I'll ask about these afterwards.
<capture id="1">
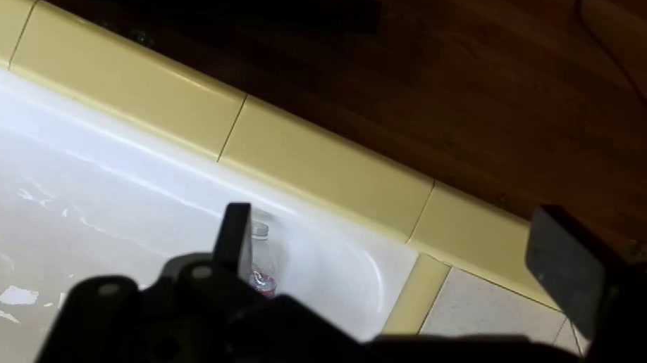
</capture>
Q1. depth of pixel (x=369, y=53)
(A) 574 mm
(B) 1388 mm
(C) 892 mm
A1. B

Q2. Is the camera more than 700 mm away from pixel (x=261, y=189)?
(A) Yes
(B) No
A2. B

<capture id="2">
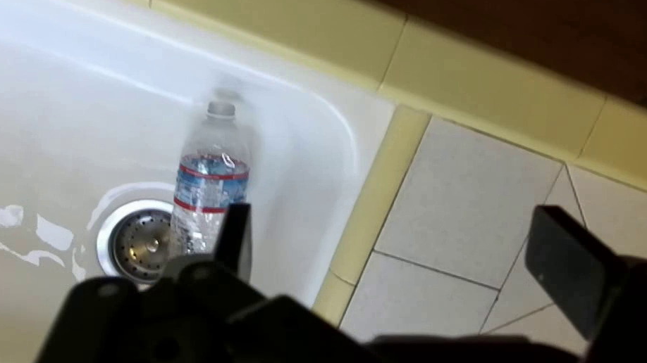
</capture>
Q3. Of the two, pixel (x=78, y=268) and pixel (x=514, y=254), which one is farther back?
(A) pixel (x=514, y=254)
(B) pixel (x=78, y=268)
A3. B

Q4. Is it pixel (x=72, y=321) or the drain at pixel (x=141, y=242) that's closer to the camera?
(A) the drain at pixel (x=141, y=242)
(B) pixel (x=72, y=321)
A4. B

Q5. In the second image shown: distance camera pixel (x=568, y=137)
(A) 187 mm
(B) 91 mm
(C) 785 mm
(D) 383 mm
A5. D

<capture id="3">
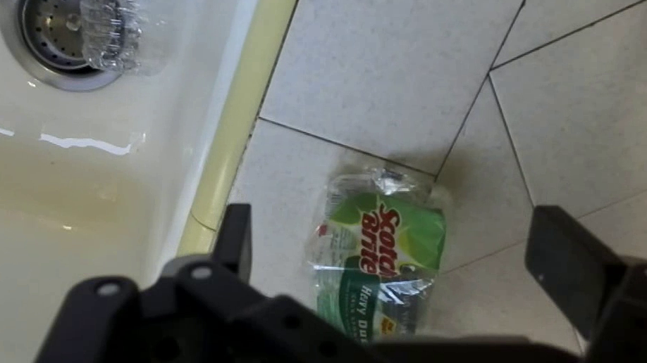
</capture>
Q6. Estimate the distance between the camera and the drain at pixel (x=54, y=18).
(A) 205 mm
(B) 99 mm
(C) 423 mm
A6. C

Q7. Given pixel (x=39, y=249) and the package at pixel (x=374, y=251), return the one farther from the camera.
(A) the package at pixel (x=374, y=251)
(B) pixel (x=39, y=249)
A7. B

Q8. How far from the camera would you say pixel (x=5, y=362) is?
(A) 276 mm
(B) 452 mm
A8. B

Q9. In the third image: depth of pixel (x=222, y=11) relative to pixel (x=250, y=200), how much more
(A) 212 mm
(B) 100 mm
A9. B

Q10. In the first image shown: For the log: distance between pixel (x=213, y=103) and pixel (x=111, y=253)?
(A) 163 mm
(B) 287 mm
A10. B

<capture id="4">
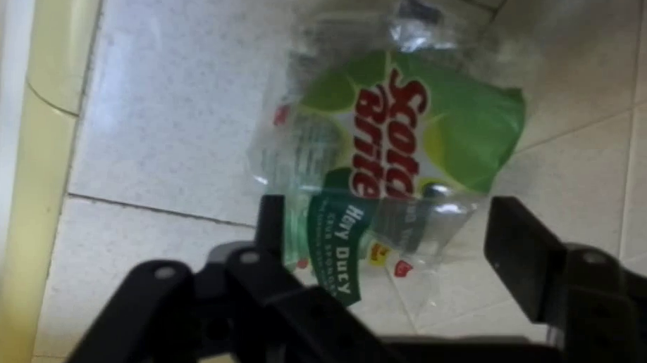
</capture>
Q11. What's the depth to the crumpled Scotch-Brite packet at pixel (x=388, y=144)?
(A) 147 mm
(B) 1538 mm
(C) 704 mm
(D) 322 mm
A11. A

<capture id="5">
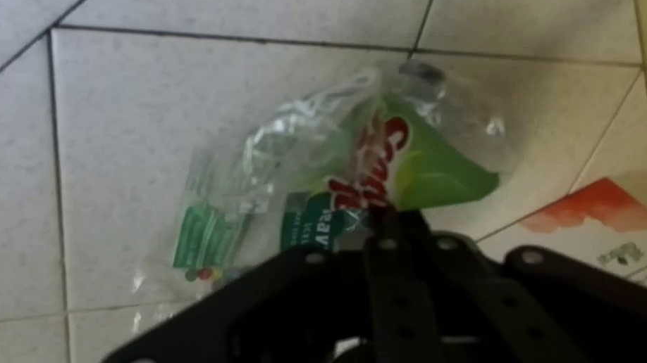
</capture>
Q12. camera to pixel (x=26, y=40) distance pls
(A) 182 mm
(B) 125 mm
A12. B

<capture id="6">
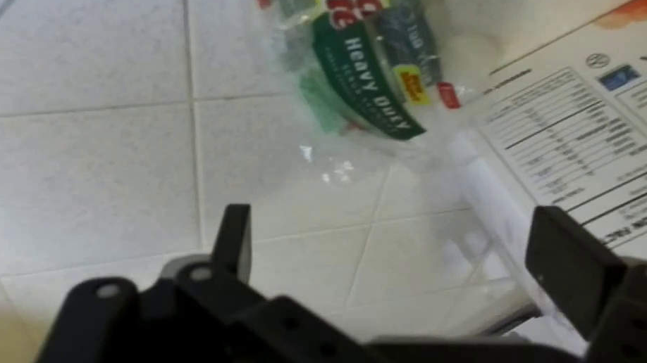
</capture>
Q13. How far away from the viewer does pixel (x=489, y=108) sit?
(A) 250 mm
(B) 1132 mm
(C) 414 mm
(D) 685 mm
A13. A

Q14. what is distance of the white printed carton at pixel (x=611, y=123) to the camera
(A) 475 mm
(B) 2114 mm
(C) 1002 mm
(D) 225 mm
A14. D

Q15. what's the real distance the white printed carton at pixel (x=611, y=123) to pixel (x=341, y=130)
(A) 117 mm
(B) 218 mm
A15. A

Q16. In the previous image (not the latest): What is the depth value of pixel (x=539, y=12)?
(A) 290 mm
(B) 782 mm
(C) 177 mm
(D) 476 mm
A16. C

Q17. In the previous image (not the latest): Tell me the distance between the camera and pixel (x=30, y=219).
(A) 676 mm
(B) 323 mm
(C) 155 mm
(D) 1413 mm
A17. C

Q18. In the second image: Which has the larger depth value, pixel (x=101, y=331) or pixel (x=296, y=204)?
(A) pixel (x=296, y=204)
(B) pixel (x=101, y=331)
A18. A

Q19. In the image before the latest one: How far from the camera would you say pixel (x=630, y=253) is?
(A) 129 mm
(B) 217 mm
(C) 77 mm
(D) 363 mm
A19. B

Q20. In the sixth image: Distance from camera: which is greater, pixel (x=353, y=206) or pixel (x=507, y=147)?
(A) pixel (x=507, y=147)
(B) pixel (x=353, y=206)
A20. B

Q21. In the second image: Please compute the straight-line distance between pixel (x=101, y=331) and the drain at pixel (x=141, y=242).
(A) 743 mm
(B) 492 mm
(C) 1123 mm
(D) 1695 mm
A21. B

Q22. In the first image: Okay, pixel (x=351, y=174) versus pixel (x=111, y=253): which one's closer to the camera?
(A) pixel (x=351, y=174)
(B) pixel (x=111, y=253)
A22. A

